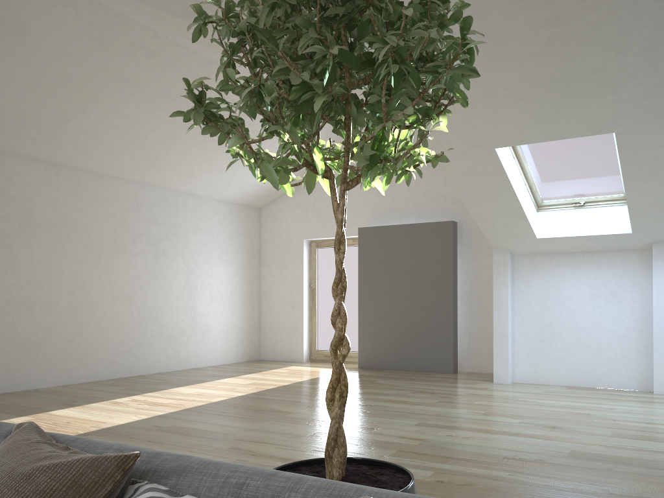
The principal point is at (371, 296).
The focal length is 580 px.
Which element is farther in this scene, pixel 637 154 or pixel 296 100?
pixel 637 154

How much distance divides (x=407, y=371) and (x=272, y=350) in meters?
2.88

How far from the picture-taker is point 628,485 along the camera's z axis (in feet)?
10.6

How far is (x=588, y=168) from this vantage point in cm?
611

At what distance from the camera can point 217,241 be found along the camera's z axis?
962cm

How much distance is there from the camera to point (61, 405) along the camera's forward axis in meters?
5.79

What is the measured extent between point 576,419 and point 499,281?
105 inches

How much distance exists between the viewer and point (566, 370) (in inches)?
281

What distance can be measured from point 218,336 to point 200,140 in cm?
336

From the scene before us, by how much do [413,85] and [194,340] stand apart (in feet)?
27.7

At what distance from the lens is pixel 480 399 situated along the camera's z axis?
6112mm

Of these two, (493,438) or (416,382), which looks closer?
(493,438)

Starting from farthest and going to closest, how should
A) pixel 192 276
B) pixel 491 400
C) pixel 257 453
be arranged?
pixel 192 276, pixel 491 400, pixel 257 453

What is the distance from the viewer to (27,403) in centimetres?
590

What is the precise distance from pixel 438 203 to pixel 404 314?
1.79 m

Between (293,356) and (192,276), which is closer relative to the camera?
(192,276)

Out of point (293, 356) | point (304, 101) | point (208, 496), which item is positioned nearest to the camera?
point (208, 496)

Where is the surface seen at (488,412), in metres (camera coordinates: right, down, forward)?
(1.10, 1.09, 5.42)

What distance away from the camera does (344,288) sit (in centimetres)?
154

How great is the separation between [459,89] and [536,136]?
4.00 metres

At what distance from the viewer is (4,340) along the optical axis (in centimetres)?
661

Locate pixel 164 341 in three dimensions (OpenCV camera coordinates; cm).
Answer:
(-311, 67, 863)

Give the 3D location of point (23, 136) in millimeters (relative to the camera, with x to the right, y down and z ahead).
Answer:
(-3919, -1801, 6466)
